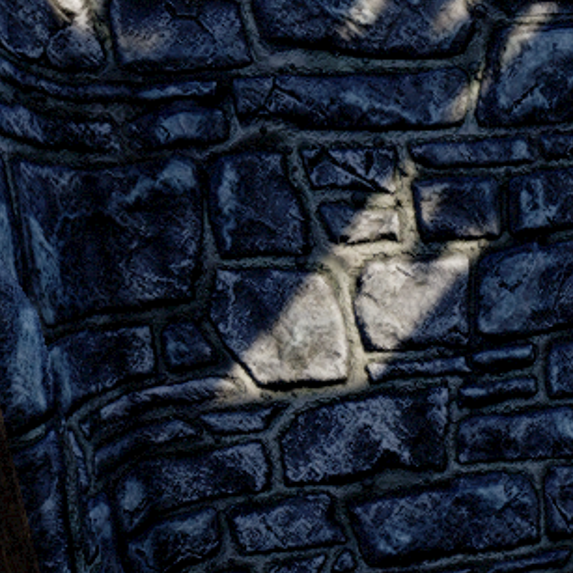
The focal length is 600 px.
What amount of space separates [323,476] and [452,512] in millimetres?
918

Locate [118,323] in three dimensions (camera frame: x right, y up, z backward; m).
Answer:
(-0.93, -0.24, -3.68)

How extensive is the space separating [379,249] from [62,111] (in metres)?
1.82

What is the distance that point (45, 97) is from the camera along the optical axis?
338 cm

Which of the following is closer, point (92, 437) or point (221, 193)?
point (92, 437)

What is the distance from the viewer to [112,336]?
11.9ft

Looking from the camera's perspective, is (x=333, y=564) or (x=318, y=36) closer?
(x=318, y=36)

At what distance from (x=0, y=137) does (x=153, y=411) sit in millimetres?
1663

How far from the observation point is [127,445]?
3.67 metres

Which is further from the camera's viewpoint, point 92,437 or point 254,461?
point 254,461

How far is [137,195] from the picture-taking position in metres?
3.67

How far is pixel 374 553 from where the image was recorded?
12.7 feet

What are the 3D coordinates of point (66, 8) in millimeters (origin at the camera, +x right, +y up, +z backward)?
(-1078, 1399, -3516)

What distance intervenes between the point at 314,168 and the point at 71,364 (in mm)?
1692

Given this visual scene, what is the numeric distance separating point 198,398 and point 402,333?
1.33 m

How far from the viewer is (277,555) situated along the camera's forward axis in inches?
154

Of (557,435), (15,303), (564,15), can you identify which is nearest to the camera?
(15,303)

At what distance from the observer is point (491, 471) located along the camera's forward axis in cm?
374

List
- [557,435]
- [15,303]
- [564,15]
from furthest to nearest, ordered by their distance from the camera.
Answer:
[557,435] → [564,15] → [15,303]

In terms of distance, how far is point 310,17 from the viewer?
3.52 metres

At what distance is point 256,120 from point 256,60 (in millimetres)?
314

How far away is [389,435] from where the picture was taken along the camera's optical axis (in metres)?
3.77

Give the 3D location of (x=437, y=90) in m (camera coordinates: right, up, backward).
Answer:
(0.90, 1.13, -3.51)
